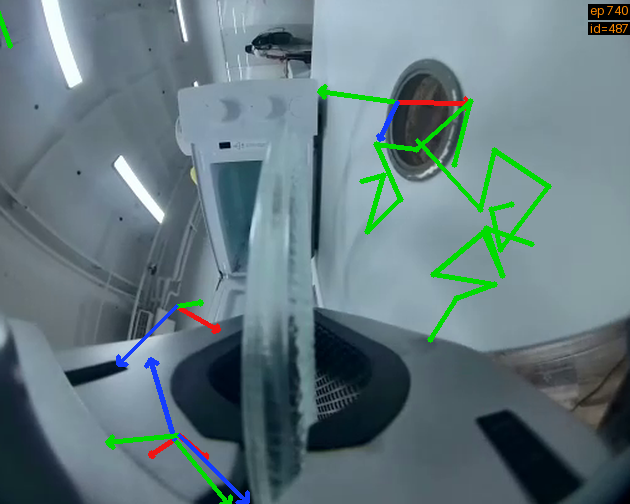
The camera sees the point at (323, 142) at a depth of 0.3 m.
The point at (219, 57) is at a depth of 2.5 m.
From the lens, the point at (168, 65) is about 2.0 m away.
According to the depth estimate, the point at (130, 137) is 1.8 m from the camera.
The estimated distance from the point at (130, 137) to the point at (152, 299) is 2.8 m.
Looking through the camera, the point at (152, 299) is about 2.5 m away.
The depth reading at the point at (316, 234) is 0.5 m.
